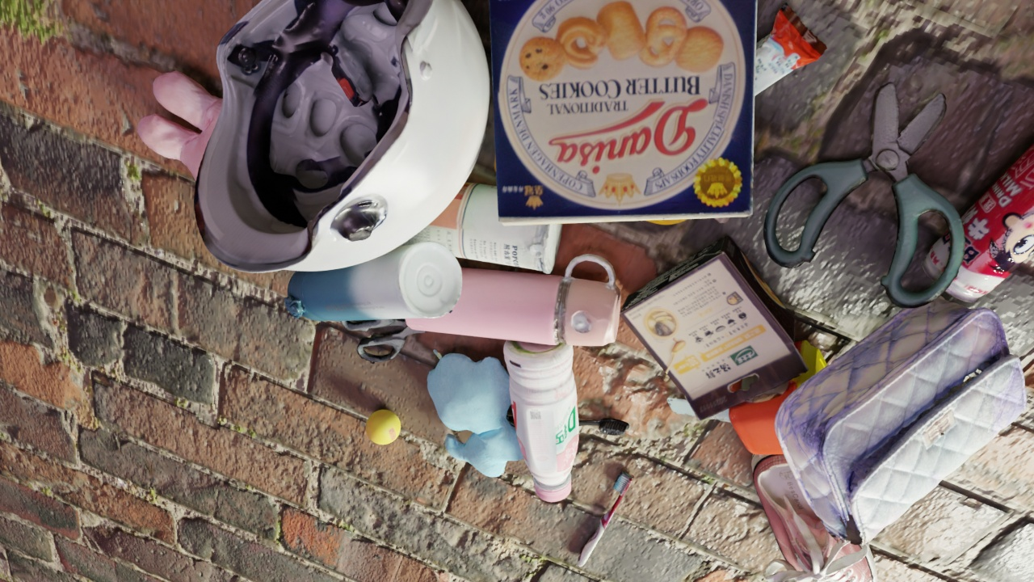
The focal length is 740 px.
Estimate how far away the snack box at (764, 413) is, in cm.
67.0
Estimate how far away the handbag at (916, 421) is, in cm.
59.5
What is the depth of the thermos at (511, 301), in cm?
69.5
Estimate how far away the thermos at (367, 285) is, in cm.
68.1
